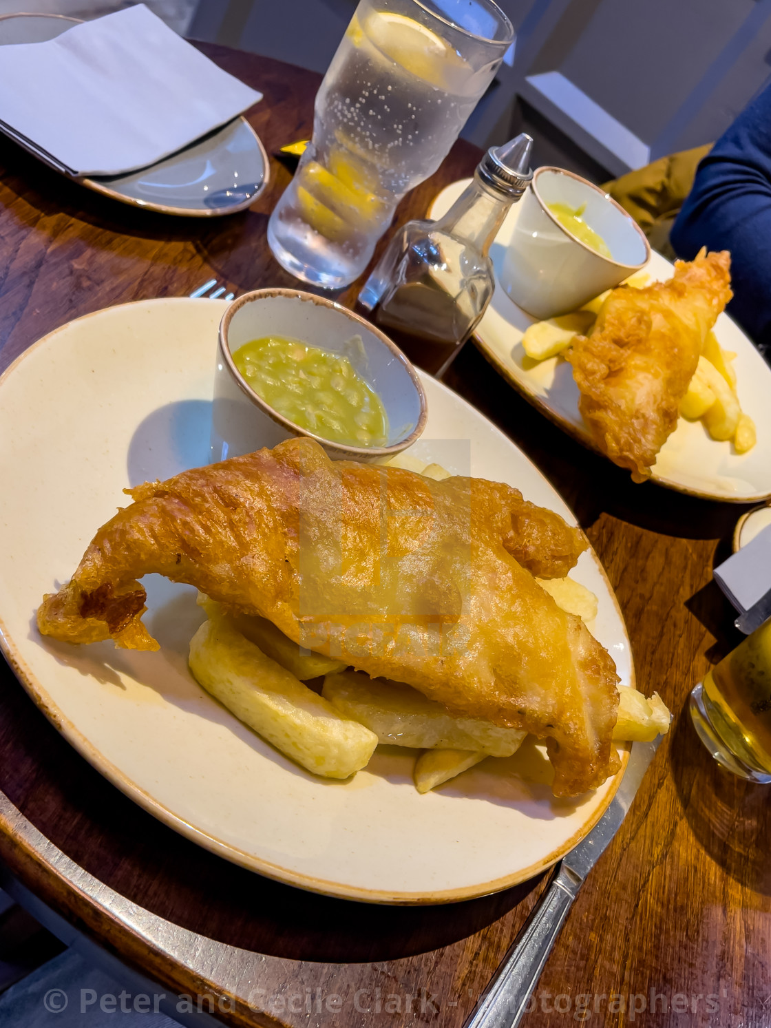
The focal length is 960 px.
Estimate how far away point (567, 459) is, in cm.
56.9
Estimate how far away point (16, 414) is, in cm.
37.4
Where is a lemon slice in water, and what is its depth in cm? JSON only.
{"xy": [412, 46], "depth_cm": 48.0}
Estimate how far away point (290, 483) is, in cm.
35.3
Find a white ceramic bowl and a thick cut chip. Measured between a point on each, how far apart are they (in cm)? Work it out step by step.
White ceramic bowl: pixel (312, 330), depth: about 44.6 cm
Thick cut chip: pixel (414, 717), depth: about 36.7 cm
Difference in the image plane: about 16.9 cm
Depth difference = 44.6 - 36.7 = 7.9 cm
Total distance = sqrt(difference in the image plane^2 + depth difference^2) = sqrt(16.9^2 + 7.9^2) = 18.7 cm
